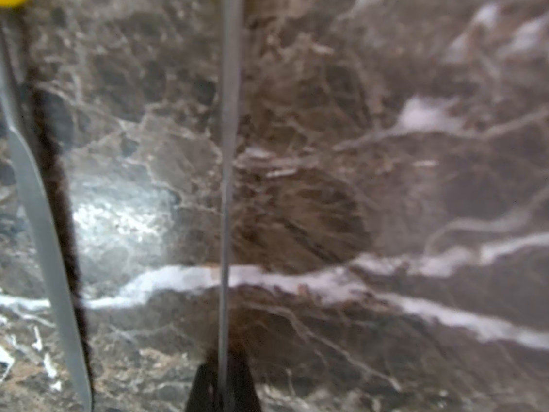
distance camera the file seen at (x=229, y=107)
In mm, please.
About 65 mm
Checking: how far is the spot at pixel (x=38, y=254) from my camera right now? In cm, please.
About 7.4 cm
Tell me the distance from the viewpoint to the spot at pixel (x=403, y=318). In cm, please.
About 9.1 cm
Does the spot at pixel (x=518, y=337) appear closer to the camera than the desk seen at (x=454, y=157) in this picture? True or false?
False
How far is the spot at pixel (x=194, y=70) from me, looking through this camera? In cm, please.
About 6.3 cm
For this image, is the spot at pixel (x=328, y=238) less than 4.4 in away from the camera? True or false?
True
